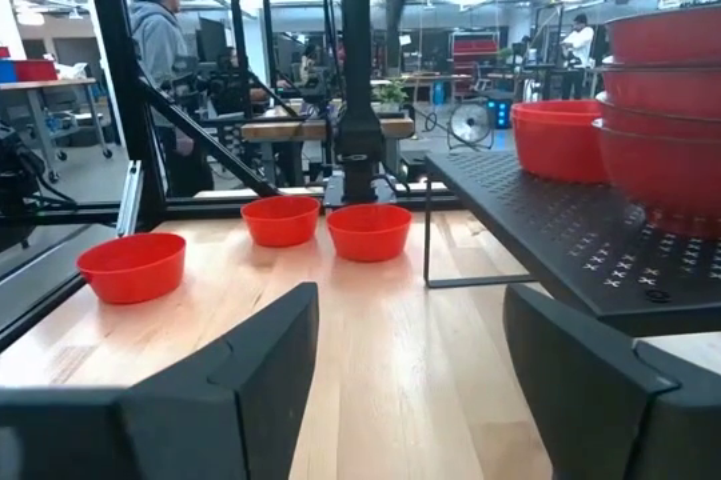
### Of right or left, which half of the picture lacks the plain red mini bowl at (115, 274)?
right

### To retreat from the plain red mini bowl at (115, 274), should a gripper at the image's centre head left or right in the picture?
right

